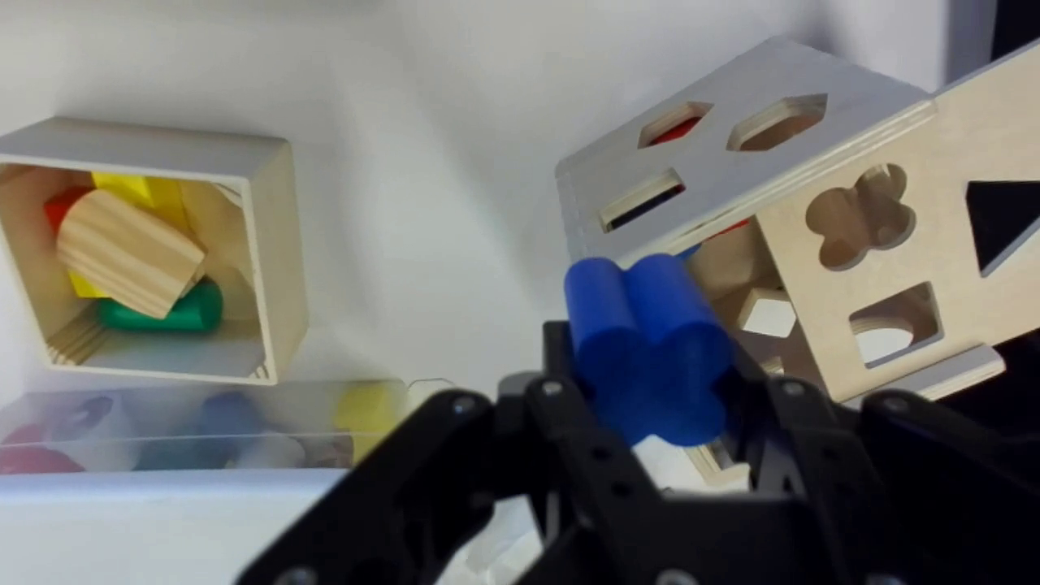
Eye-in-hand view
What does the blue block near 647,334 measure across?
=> Approximately 3.7 cm.
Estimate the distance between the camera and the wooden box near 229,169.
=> Approximately 29.9 cm.
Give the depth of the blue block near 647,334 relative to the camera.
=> Approximately 14.1 cm.
